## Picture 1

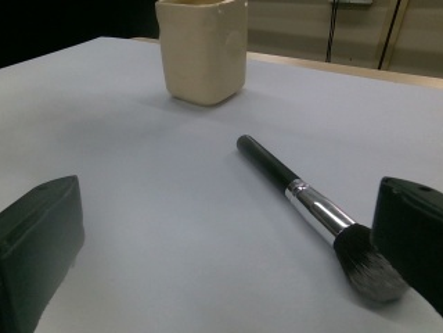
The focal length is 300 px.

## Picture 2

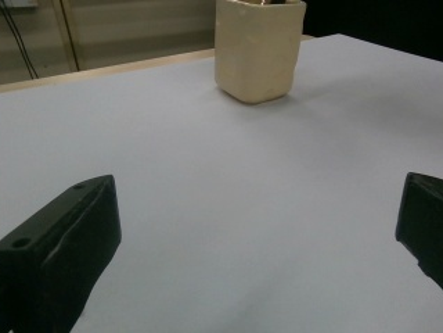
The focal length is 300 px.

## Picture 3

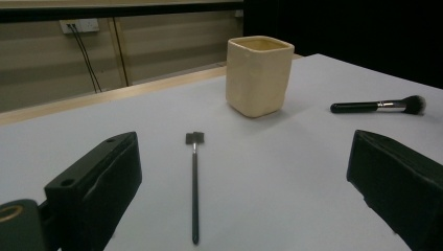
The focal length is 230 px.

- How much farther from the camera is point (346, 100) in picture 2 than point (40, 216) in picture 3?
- 33.3 centimetres
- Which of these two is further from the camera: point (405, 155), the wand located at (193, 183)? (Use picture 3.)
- the wand located at (193, 183)
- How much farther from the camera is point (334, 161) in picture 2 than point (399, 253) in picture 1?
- 19.1 centimetres
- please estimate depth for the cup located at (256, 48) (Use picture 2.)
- roughly 31.4 centimetres
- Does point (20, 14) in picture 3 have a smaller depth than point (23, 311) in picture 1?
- no
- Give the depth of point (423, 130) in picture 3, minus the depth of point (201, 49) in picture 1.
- 4.7 centimetres
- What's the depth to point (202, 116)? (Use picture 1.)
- roughly 33.7 centimetres
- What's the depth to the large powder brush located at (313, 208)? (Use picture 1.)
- roughly 19.7 centimetres
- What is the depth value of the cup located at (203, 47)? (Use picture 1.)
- roughly 30.6 centimetres
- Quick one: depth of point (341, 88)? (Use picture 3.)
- roughly 48.1 centimetres
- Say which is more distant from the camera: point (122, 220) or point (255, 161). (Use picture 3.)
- point (255, 161)
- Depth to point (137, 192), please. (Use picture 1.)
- roughly 23.6 centimetres
